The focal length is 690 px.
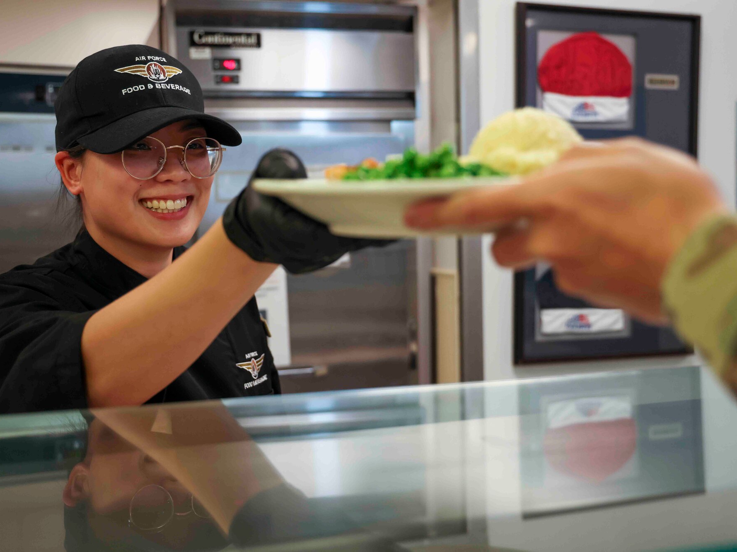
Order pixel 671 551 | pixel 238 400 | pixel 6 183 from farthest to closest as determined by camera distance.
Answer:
pixel 6 183 > pixel 238 400 > pixel 671 551

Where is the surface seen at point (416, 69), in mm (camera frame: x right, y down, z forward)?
(171, -729, 2440)

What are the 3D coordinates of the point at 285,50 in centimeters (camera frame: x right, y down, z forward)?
(-28, -76, 233)

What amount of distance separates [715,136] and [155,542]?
2.66m

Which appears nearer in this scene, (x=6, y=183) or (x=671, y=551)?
(x=671, y=551)

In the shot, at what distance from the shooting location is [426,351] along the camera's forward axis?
2.55 meters

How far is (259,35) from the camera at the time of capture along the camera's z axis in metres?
2.30

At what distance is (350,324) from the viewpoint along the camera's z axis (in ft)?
8.01

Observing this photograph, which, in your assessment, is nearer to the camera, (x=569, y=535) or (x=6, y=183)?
(x=569, y=535)

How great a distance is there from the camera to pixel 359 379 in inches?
97.3

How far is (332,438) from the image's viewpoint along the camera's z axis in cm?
75

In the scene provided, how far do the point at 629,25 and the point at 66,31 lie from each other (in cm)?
192

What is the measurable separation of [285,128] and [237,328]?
4.15ft

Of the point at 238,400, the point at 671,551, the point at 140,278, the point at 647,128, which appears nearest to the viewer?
the point at 671,551

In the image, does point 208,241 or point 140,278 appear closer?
point 208,241

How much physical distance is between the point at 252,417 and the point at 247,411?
1.0 inches

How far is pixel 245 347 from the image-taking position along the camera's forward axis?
123 centimetres

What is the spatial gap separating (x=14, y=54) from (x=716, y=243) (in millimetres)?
2262

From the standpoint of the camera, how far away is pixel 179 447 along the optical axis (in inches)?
27.7

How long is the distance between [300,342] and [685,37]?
1.78m

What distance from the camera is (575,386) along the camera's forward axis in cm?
96

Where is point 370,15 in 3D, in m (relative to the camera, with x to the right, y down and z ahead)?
(0.01, -0.90, 2.38)

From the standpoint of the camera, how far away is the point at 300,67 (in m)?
2.34
